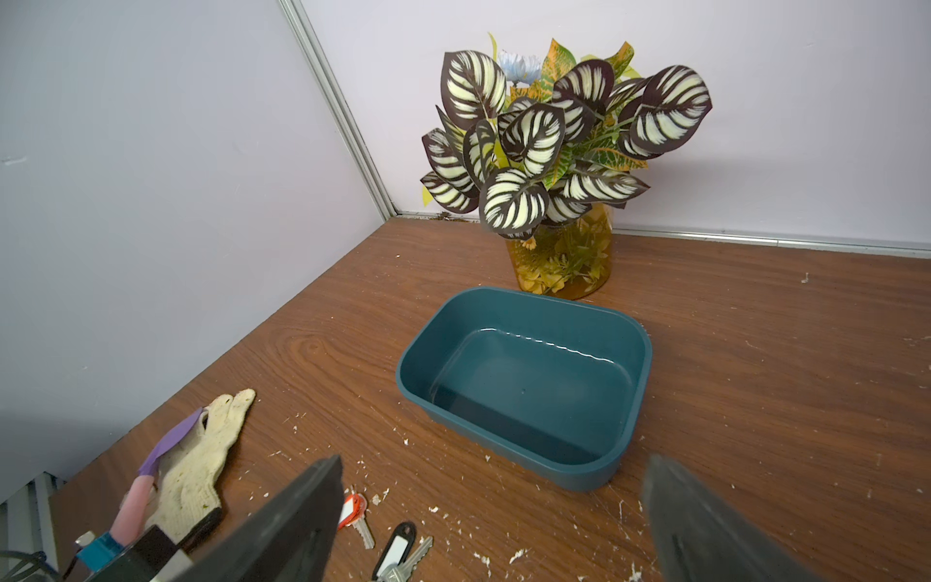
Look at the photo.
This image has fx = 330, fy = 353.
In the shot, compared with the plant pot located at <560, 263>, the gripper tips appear lower.
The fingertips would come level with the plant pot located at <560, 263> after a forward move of 337 millimeters.
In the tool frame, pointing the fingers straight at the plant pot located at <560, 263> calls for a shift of 106 millimeters right and 74 millimeters down.
